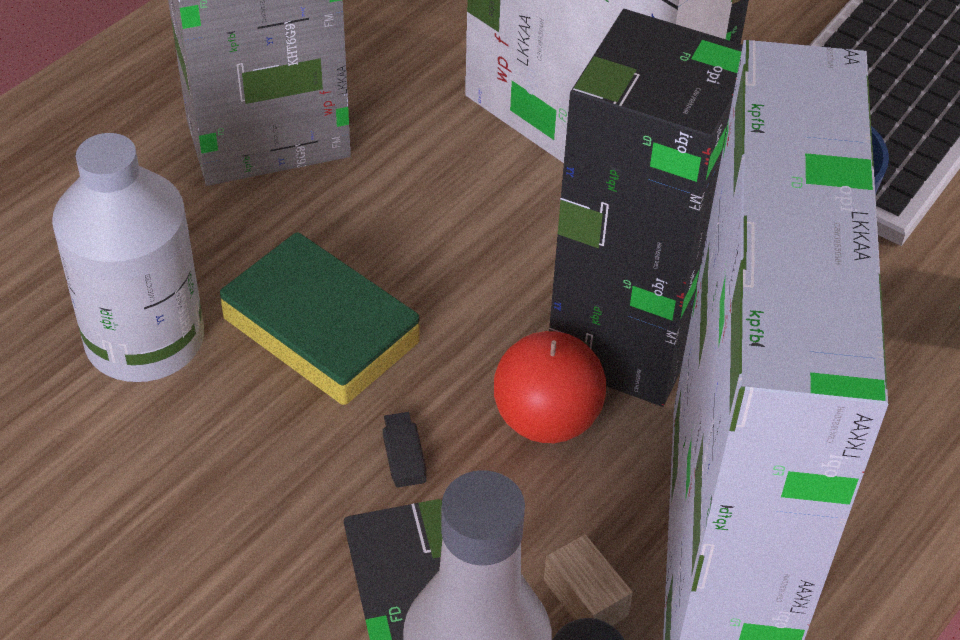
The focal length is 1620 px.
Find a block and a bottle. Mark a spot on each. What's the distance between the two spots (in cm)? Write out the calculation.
Block: at (587, 582), depth ~ 80.2 cm
Bottle: at (128, 264), depth ~ 83.3 cm
Difference across the image ~ 28.3 cm
Depth difference = 83.3 - 80.2 = 3.1 cm
Straight-line distance = sqrt(difference across the image**2 + depth difference**2) = sqrt(28.3**2 + 3.1**2) = 28.5 cm
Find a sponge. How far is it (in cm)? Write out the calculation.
Location: (320, 317)
Opposite edges: (252, 265), (390, 366)
Apparent size = sqrt((390 - 252)**2 + (366 - 265)**2) = 171 px
Real size ~ 10.1 cm
Distance = focal length * real size / apparent size = 1620 * 10.1 / 171 = 95.7 cm
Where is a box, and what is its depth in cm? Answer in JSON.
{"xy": [640, 196], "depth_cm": 79.2}
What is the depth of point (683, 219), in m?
0.791
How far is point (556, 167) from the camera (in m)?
1.024
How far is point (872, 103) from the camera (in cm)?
104.5
